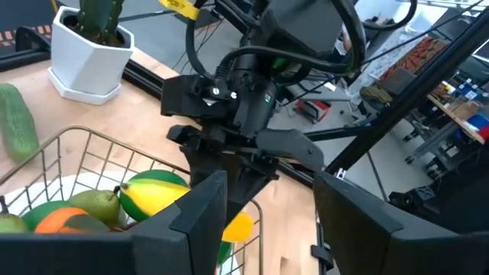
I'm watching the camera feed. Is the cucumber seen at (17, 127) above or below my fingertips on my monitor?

above

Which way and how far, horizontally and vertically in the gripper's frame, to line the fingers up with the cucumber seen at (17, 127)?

13.8 in left, then 2.0 in down

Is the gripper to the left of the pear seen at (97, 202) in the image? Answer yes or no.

no

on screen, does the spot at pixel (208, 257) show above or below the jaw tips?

below

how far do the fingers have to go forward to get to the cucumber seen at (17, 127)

roughly 9.9 in

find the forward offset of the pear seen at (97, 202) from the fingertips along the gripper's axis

roughly 5.9 in

